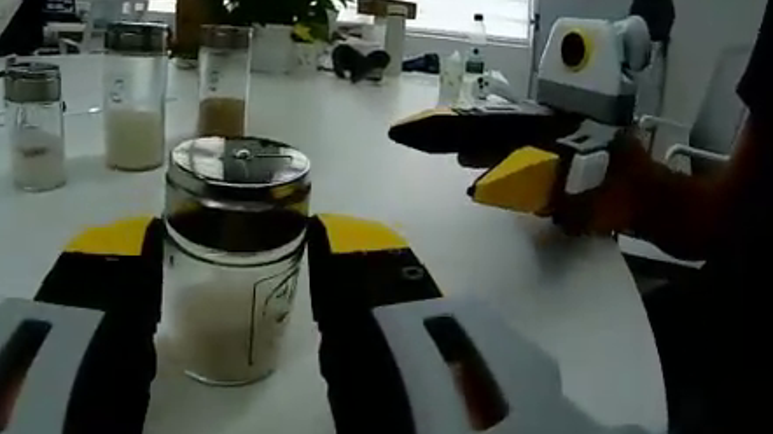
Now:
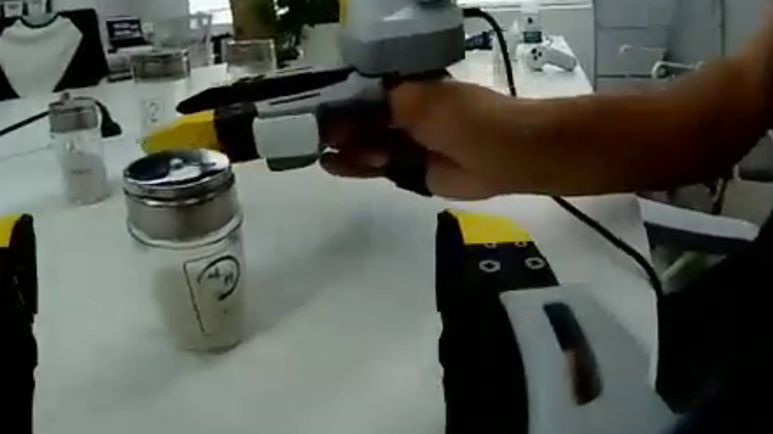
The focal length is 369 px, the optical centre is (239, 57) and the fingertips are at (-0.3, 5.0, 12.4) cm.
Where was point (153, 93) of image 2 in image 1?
[121, 69]
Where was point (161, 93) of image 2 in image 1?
[129, 70]
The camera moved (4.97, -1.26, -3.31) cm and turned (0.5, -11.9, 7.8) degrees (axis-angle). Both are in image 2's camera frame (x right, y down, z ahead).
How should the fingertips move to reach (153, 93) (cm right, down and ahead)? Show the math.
Same point in image 1: (121, 69)
Lens distortion: small
With the camera's turn undone = (121, 69) rotated by (-0.5, 11.9, -7.8) degrees = (204, 82)
Shift in x = 204 - 153 = 51 px
Pixels from centre = 204 - 239 = -35 px
Depth = (focal length · move right - pixels from centre · move ahead) / shift = (369 · 4.97 - (-35) · (-3.31)) / 51 = (1833.93 - 115.85) / 51 = 1718.08 / 51 = 33.7 cm
Right of the camera ≈ -8.0 cm
Down from the camera ≈ 3.4 cm
Offset = (right, down, depth) - fingertips = (-8.0, 3.4, 33.7) - (-0.3, 5.0, 12.4) = (-7.7, -1.6, 21.3) cm
Between the fingers? no
